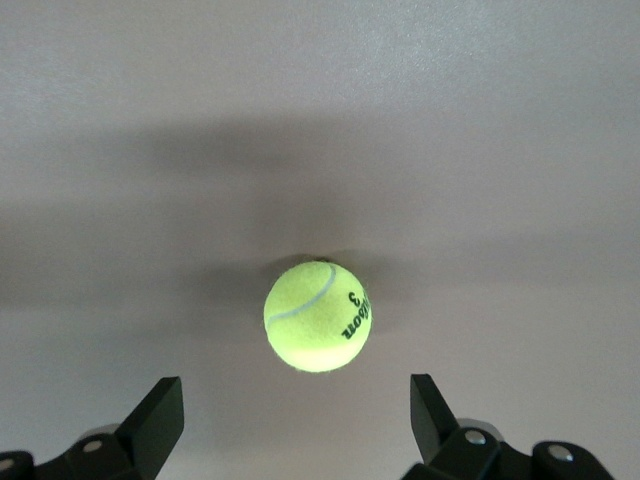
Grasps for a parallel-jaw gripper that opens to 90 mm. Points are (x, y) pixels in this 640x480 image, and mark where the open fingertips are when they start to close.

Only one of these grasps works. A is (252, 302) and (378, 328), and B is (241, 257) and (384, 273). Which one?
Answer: A

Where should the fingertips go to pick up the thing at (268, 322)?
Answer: [[248, 303], [386, 314]]

